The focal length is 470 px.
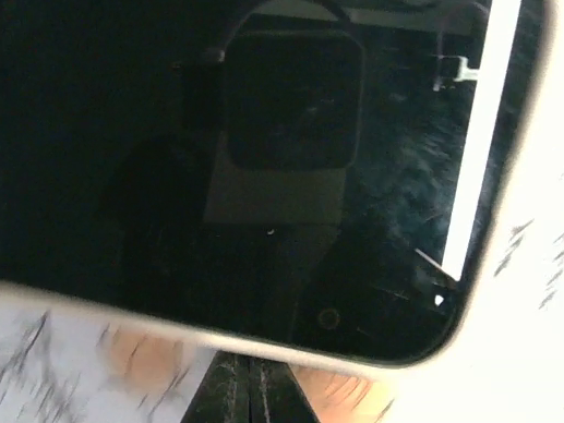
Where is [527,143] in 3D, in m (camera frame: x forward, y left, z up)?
(0.089, -0.044, 0.012)

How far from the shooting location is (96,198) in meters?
0.084

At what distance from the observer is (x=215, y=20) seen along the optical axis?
0.078 m

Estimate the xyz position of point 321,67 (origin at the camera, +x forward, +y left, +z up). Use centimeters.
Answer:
(8.1, -0.7, 2.5)

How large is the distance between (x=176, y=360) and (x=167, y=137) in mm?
46

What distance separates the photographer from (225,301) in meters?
0.090

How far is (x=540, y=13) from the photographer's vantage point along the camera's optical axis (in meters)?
0.085

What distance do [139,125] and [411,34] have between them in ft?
0.161

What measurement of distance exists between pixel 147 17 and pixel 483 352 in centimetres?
9.0

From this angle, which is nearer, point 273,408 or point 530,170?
point 273,408

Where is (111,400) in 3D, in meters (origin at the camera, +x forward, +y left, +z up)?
(0.098, 0.036, -0.040)

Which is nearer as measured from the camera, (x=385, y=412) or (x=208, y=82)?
(x=208, y=82)

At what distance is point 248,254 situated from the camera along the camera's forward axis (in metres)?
0.087

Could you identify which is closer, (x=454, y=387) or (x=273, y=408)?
(x=273, y=408)

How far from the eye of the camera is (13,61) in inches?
3.05

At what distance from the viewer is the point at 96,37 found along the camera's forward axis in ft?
0.253

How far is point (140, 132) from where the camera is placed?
8.1 cm

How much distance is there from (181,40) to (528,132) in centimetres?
6.4

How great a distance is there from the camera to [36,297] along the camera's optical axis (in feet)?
0.302

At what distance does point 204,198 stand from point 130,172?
14mm
